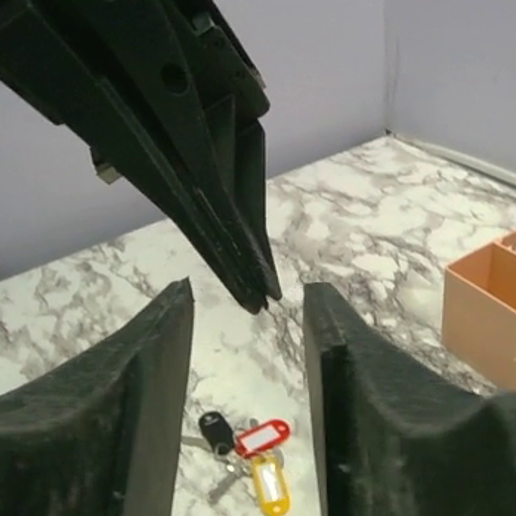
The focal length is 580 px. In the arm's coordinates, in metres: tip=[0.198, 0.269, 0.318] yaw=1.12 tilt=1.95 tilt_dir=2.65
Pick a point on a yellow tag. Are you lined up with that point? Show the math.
Yellow tag: pixel (266, 472)
Where the gripper would land if it went straight down: below the picture
Gap right in the picture ≈ -0.021 m
Gap up in the picture ≈ 0.172 m
Picture right, in the arm's axes = (cos(yaw), sin(yaw)) = (cos(1.12), sin(1.12)) = (0.436, 0.900)
Picture up, in the arm's axes = (-sin(yaw), cos(yaw)) = (-0.900, 0.436)
Move = gap right × picture right + gap up × picture up = -0.021 × (0.436, 0.900) + 0.172 × (-0.900, 0.436) = (-0.164, 0.056) m
New position = tip + move = (0.198, 0.269) + (-0.164, 0.056) = (0.034, 0.325) m
Distance to move = √((-0.164)² + 0.056²) = 0.173 m
Lined up (within 0.02 m)? 0.173 ≥ 0.02, so no
